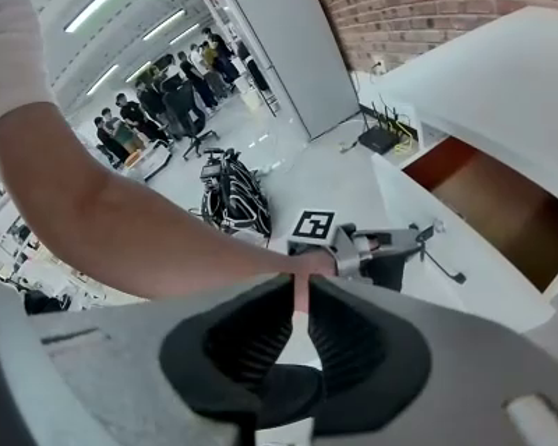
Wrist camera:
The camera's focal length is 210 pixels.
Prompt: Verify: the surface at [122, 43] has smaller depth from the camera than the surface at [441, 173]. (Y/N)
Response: N.

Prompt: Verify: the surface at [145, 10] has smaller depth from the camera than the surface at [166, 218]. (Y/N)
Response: N.

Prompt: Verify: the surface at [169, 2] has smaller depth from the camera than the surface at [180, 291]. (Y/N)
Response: N.

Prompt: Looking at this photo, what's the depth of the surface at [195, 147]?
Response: ~9.8ft.

